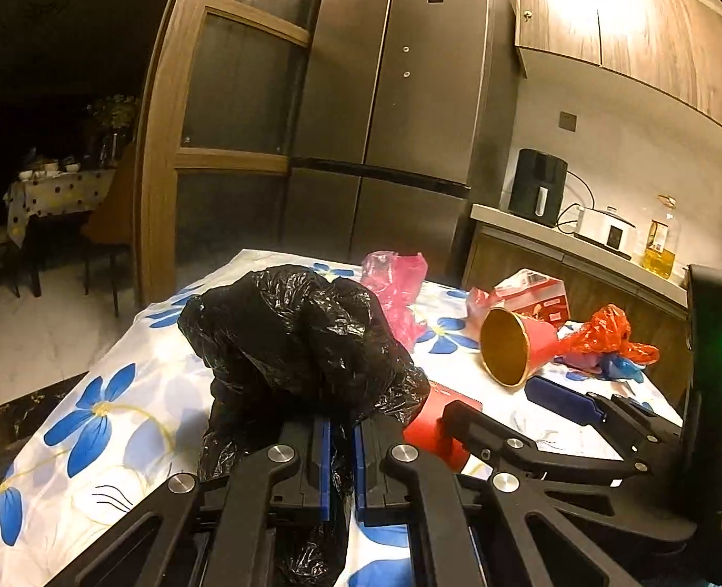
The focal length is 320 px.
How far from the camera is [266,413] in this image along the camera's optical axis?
113mm

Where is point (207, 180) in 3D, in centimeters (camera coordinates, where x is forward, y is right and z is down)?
(101.5, -53.6, -40.8)

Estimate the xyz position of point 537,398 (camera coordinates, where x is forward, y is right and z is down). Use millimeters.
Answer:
(187, 120, 68)

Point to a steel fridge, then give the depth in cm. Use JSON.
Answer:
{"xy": [396, 125], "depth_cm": 95.5}

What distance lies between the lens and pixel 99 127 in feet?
5.093

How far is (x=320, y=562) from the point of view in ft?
0.250

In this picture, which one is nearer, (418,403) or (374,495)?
(374,495)

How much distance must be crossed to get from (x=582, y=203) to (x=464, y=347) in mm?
1354

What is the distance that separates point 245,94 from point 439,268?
0.966 meters

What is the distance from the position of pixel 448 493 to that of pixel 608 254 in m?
1.057

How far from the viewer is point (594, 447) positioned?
22.0 cm

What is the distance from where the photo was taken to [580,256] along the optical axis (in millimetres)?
847

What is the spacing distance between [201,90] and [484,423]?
1199 millimetres

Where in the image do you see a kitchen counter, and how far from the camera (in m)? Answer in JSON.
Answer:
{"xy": [580, 241], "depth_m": 0.832}

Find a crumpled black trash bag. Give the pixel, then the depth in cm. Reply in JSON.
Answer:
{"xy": [302, 336], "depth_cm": 9.4}

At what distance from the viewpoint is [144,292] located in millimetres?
922

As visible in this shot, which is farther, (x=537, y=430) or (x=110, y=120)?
(x=110, y=120)

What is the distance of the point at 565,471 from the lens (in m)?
0.080

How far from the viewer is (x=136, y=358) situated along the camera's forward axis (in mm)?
215

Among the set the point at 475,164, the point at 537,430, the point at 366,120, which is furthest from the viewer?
the point at 366,120
